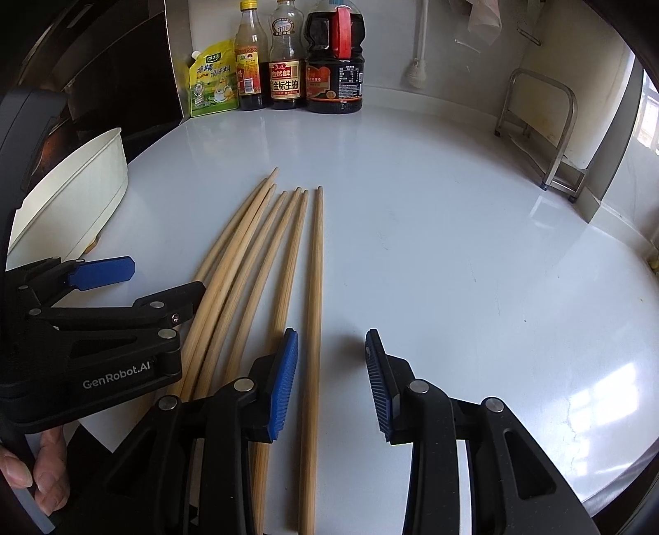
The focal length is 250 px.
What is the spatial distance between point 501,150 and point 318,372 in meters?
0.452

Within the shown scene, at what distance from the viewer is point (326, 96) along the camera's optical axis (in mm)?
329

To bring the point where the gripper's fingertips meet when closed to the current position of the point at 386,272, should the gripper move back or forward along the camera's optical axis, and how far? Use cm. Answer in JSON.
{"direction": "forward", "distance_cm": 2.9}

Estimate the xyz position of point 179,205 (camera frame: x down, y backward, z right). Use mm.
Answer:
(-72, -204, -145)

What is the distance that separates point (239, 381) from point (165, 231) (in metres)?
0.172

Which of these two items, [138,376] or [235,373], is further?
[235,373]

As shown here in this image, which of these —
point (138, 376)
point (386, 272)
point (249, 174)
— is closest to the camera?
point (138, 376)

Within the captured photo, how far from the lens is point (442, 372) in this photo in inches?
4.69

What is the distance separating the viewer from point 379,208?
0.197 m

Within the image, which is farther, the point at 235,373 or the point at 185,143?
the point at 185,143

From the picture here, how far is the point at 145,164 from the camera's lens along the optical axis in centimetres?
28.1

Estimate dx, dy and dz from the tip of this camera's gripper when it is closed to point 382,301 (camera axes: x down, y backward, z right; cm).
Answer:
(-2.5, -1.6, 2.9)

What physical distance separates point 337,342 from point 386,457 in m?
0.065

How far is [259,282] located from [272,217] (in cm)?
6.2

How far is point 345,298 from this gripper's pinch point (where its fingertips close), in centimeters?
3.3

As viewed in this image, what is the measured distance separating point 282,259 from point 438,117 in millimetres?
448

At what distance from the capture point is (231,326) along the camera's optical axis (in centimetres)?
13.4

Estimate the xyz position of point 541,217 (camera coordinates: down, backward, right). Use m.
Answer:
(-0.074, -0.210, 0.242)

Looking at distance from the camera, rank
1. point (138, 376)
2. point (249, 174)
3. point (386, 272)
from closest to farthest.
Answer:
1. point (138, 376)
2. point (386, 272)
3. point (249, 174)

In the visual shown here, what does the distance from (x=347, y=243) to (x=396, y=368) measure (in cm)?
10.2

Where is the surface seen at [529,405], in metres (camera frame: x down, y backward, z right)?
(0.074, -0.101, 0.118)

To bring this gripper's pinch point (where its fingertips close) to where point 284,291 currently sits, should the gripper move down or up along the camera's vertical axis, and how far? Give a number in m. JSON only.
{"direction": "up", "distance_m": 0.030}

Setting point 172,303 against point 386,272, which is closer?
point 172,303

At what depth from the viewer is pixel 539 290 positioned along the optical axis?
151 mm

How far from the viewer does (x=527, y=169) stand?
0.934 ft

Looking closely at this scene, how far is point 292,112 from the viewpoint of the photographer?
368mm

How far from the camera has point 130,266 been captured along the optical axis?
14.9cm
